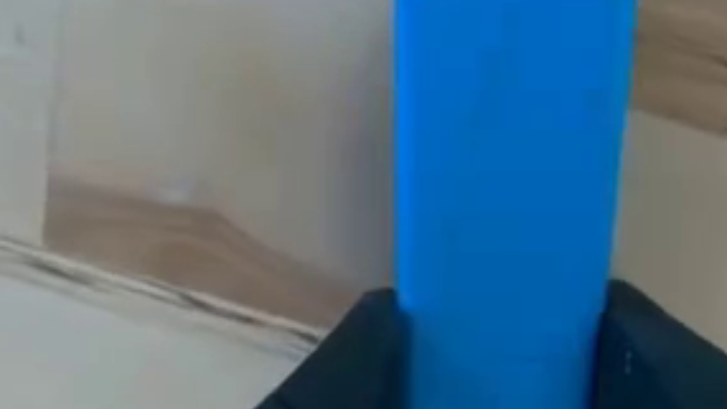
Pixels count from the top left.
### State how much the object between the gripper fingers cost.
Can't tell from the photo.

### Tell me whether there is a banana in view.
No, there isn't.

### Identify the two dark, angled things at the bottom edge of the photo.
They appear to be the fingers of the gripper.

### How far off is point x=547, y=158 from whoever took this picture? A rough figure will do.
Point x=547, y=158 sits about 82 millimetres away.

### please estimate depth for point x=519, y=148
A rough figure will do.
Somewhere near 82 millimetres.

